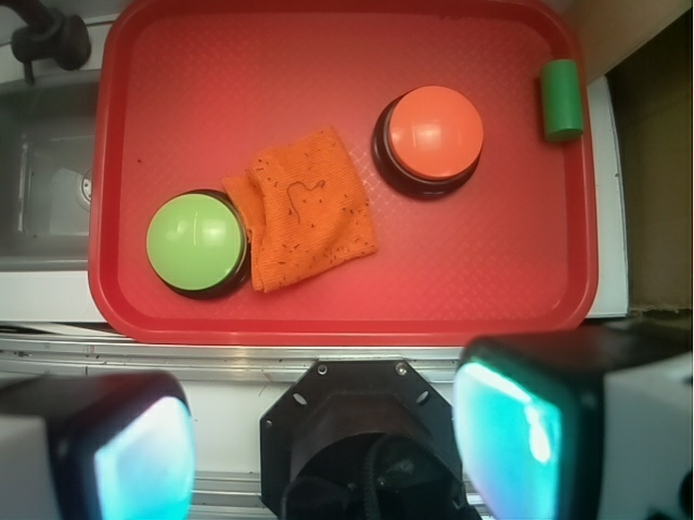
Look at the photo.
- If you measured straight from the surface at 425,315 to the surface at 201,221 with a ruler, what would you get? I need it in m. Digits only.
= 0.187
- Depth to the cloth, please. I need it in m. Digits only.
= 0.261
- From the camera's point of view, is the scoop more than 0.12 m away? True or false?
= not in frame
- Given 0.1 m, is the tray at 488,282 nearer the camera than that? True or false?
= false
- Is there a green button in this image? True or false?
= true
